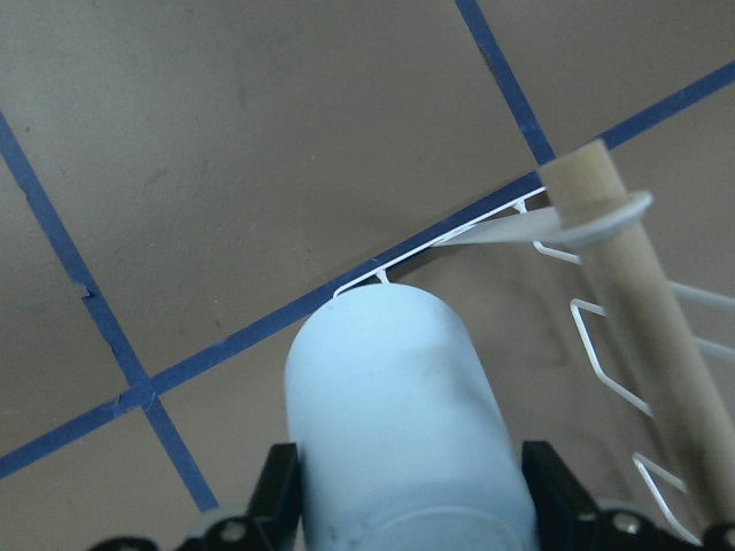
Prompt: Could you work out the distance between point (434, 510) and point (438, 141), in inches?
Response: 7.7 in or so.

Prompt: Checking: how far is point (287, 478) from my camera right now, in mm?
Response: Depth: 133 mm.

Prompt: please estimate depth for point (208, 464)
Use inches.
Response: That's 10.7 in.

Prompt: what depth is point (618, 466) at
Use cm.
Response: I'd estimate 28.1 cm.

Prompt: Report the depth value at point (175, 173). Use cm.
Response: Point (175, 173) sits about 26.6 cm away.

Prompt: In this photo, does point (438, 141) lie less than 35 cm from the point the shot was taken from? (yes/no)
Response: yes

